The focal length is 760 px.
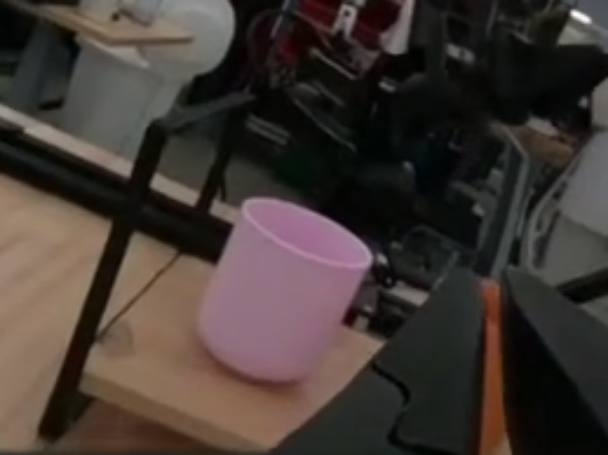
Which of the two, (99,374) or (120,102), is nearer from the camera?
(99,374)

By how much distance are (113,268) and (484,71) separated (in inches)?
11.93

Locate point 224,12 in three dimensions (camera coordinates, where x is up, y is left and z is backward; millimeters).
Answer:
(740, 266, -2654)

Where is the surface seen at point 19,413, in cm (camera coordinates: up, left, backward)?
(-10.0, 15.0, -44.7)

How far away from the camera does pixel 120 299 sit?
61.3 cm

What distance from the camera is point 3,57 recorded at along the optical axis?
266.8 cm

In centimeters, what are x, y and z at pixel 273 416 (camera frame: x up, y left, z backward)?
(-10.9, 1.6, -45.7)

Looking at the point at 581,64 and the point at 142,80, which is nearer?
the point at 581,64

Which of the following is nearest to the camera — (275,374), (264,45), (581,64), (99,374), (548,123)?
(99,374)

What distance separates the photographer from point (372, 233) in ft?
2.385

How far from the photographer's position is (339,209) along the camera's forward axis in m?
0.712

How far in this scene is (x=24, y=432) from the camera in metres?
0.435

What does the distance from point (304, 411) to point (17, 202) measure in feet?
1.197

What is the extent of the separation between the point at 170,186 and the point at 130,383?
19.71 inches

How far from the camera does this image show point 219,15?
103.72 inches

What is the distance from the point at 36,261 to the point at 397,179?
0.997 ft

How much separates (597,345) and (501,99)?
0.498m

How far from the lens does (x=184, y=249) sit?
2.486 feet

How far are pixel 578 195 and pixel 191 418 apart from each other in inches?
172.88

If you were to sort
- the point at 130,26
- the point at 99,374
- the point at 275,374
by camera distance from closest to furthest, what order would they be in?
1. the point at 99,374
2. the point at 275,374
3. the point at 130,26

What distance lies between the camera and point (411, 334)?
0.270ft

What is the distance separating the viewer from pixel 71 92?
278.5 centimetres

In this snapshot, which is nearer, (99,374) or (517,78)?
(99,374)
